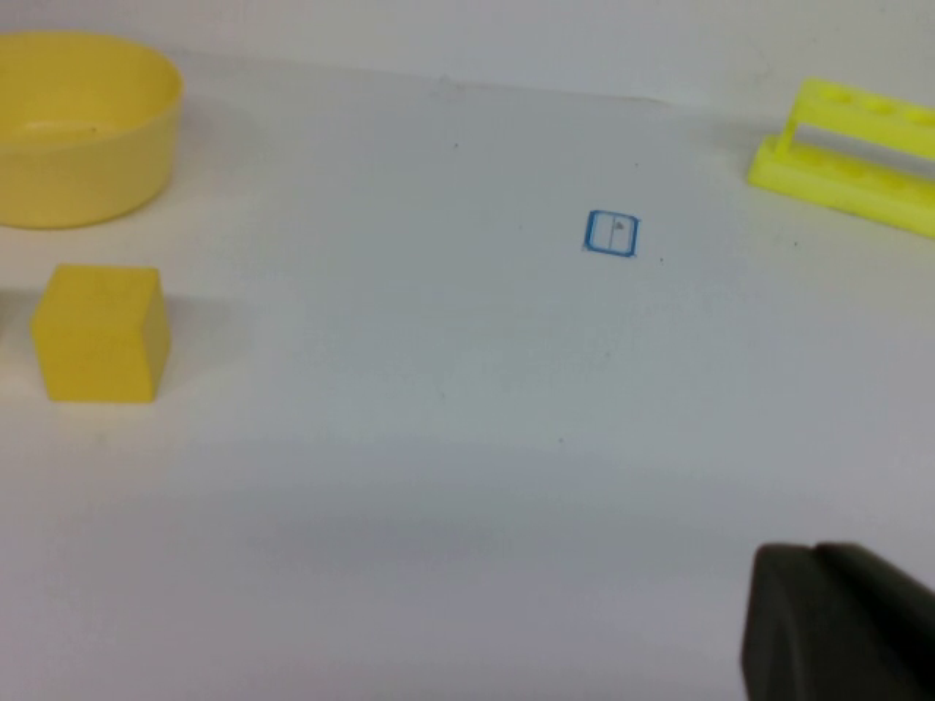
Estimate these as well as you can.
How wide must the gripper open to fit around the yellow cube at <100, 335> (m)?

To fit around the yellow cube at <100, 335>, the fingers should spread 0.051 meters.

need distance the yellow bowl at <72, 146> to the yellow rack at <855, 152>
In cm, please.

The estimated distance from the yellow rack at <855, 152> to the yellow bowl at <72, 146> is 42.3 centimeters.

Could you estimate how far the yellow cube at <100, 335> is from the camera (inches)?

Seen from the camera, the yellow cube at <100, 335> lies at a depth of 12.1 inches.

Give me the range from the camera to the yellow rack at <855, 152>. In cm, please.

From where the picture was taken, the yellow rack at <855, 152> is about 51.9 centimeters away.

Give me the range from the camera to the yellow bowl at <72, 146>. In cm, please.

Relative to the camera, the yellow bowl at <72, 146> sits at a depth of 37.1 centimeters.

